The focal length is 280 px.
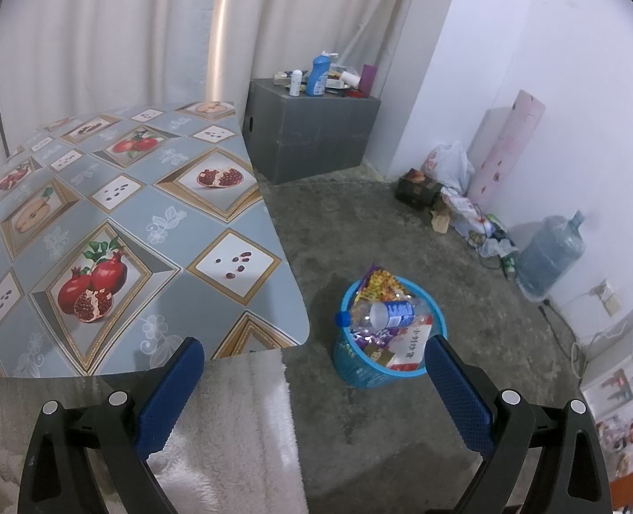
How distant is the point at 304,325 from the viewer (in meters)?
0.228

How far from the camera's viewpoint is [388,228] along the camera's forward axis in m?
1.091

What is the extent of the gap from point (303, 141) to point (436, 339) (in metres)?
1.065

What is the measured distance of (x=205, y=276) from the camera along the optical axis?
0.761 feet

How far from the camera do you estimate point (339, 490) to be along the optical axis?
46.2cm

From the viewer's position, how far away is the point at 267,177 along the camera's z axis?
112.2 centimetres

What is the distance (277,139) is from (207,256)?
84.2 cm

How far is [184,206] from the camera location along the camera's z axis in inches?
11.12

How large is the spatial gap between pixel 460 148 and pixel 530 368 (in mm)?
1130

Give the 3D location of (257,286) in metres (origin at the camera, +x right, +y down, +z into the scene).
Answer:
(-0.052, 0.026, 0.239)

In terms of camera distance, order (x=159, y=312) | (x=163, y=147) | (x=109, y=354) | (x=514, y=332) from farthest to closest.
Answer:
(x=514, y=332), (x=163, y=147), (x=159, y=312), (x=109, y=354)

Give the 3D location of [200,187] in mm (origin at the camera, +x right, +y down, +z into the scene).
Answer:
(-141, -86, 309)

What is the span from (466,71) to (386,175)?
2.392 feet

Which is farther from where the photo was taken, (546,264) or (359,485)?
(546,264)

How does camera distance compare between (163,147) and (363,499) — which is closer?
(163,147)

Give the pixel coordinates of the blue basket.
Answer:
(386, 364)

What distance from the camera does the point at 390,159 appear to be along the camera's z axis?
1.315 metres

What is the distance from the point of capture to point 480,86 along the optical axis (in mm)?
1065
